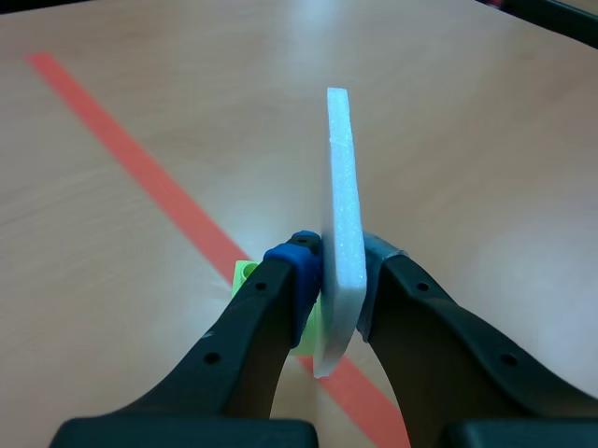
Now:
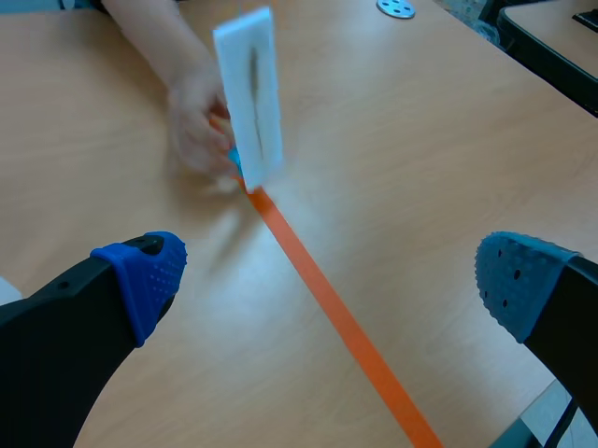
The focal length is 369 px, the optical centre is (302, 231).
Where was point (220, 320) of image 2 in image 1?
out of view
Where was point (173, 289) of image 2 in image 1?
on the gripper
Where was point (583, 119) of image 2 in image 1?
out of view
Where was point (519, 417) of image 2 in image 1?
out of view
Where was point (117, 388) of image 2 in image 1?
out of view
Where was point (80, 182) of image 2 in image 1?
out of view
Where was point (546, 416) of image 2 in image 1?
out of view
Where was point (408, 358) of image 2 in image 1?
out of view
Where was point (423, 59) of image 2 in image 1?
[433, 36]
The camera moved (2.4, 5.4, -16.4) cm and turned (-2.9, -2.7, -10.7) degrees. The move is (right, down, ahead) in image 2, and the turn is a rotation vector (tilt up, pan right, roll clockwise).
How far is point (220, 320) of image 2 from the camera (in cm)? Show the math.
In image 1: out of view, so can't triangulate
Depth by eye ~ 29.3 cm
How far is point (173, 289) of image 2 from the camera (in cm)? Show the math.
In image 1: it moves with the camera, so can't triangulate
Depth by eye ~ 10.7 cm
